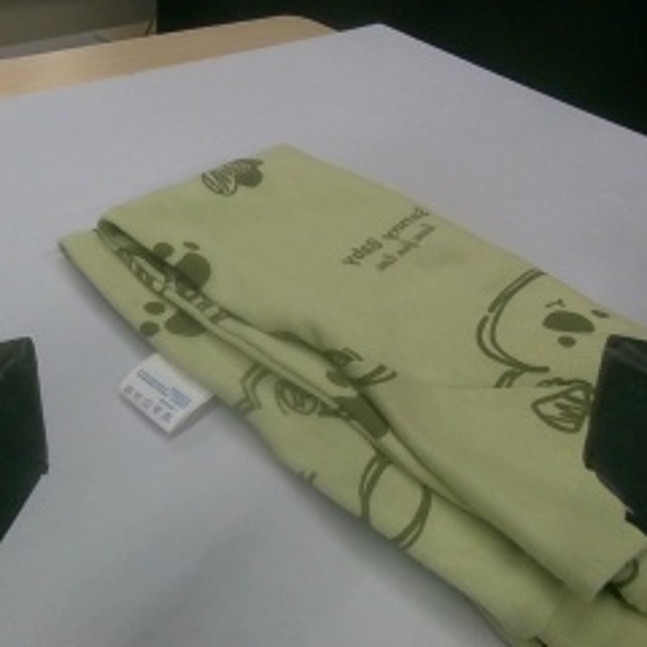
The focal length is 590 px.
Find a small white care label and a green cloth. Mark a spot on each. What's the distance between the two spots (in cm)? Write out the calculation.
Small white care label: at (163, 394), depth ~ 18.8 cm
Green cloth: at (394, 346), depth ~ 19.1 cm
Gap across the image ~ 7.7 cm
Depth gap = 19.1 - 18.8 = 0.3 cm
Distance = sqrt(gap across the image**2 + depth gap**2) = sqrt(7.7**2 + 0.3**2) = 7.7 cm
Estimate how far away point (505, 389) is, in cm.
18.1
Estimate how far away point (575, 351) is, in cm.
18.4
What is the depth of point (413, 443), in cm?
17.0
